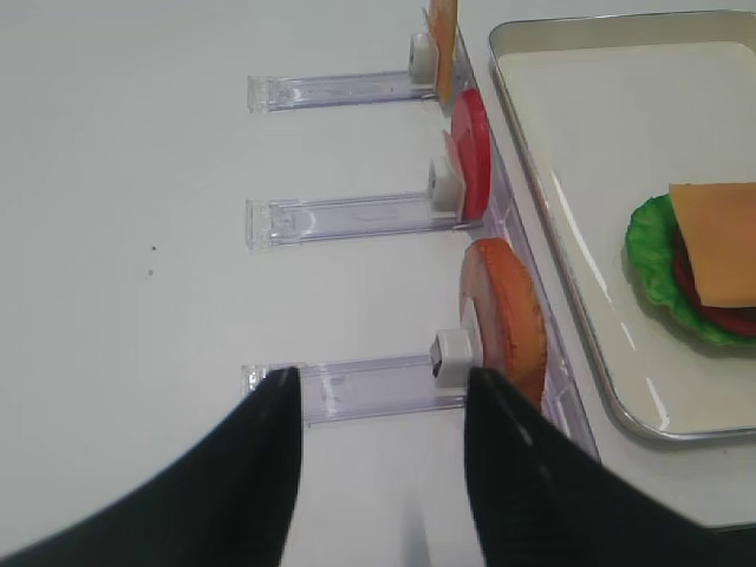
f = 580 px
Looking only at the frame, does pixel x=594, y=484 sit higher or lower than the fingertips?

Lower.

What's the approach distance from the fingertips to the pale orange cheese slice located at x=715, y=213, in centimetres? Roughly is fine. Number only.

23

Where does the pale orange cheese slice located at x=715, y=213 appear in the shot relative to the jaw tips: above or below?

Above.

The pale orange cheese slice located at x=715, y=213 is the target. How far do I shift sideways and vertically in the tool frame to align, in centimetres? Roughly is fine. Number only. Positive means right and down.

(20, 3)

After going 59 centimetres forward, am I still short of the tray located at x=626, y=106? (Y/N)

N.

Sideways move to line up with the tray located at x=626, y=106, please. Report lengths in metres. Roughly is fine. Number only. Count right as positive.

0.20

